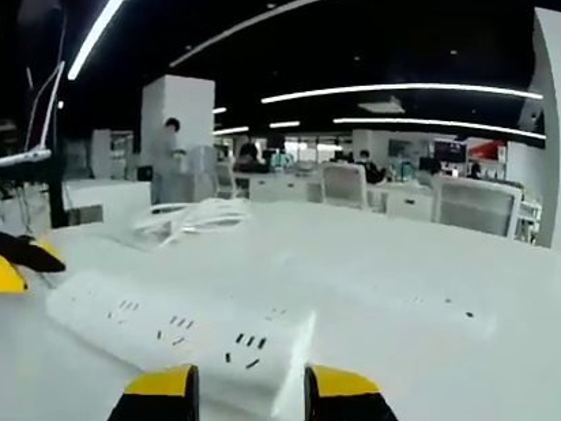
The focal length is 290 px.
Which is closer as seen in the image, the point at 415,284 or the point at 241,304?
the point at 241,304

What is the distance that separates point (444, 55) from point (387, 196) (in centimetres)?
255.5

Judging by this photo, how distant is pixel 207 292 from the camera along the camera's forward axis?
0.269 m

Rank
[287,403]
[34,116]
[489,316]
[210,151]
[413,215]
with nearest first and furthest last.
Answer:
[287,403], [489,316], [34,116], [413,215], [210,151]

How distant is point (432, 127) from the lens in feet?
15.058

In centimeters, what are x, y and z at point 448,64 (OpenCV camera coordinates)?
(240.2, -212.1, 320.5)

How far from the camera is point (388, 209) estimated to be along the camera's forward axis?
2.220 m

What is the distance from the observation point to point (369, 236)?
1.776 ft

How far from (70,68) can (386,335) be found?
16.730 feet

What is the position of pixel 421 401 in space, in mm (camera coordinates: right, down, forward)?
(87, 108, 128)

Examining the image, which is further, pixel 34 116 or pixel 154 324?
pixel 34 116

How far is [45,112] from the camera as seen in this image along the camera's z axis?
0.542 meters

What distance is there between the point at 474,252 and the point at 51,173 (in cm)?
113.3

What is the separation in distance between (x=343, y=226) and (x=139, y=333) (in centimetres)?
52.2

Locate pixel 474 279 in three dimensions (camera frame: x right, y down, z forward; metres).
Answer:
(0.266, 0.084, 0.319)

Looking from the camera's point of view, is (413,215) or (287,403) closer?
(287,403)

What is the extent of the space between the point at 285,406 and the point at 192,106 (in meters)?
5.145

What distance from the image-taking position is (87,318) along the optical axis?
164mm

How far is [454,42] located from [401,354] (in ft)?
12.902

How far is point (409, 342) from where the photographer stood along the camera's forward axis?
19.1 cm

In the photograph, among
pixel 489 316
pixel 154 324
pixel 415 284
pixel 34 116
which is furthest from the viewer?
pixel 34 116

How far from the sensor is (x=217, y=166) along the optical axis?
12.596ft

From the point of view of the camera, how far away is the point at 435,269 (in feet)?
1.189
